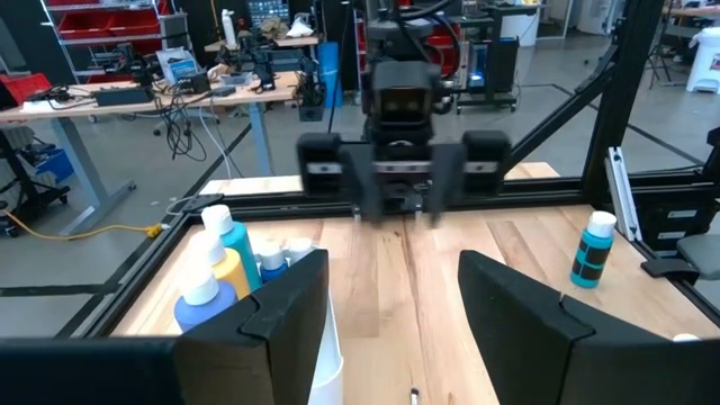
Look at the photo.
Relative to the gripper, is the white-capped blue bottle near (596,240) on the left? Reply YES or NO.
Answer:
NO
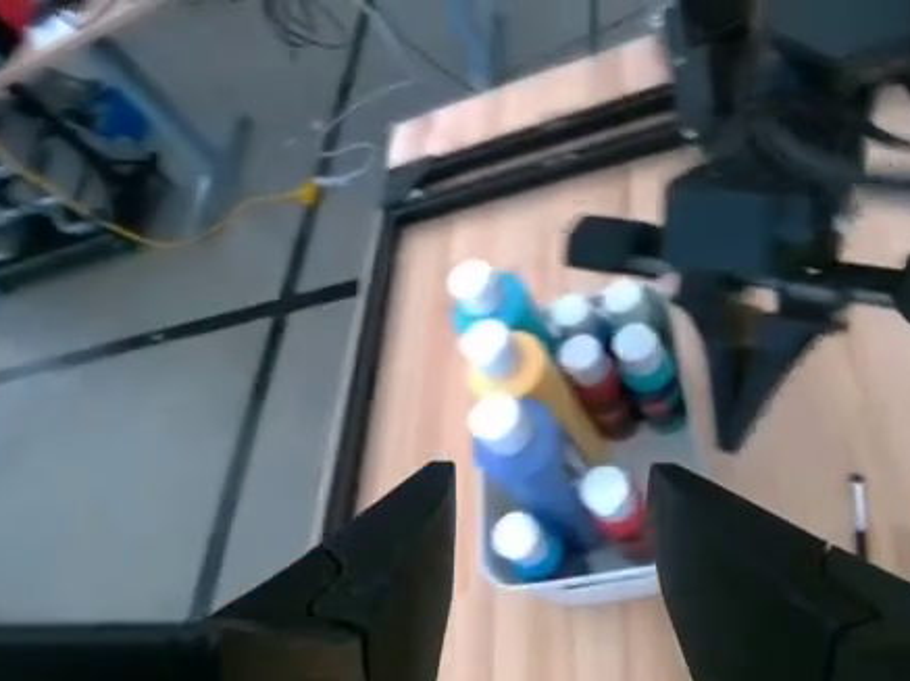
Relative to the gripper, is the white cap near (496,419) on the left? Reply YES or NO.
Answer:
YES
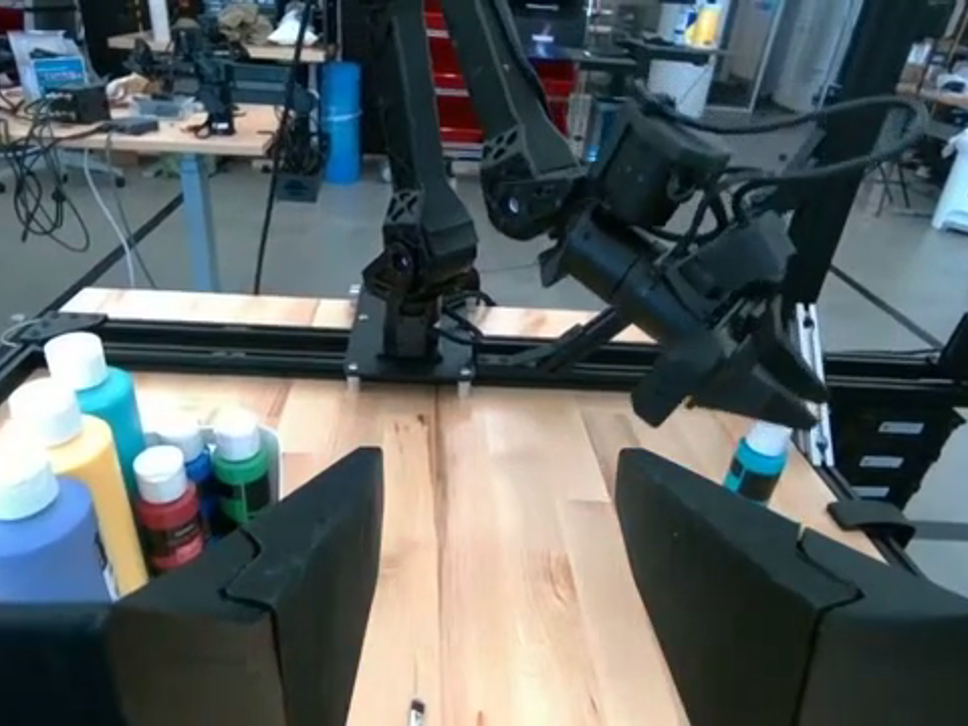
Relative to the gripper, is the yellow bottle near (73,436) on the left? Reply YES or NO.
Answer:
YES
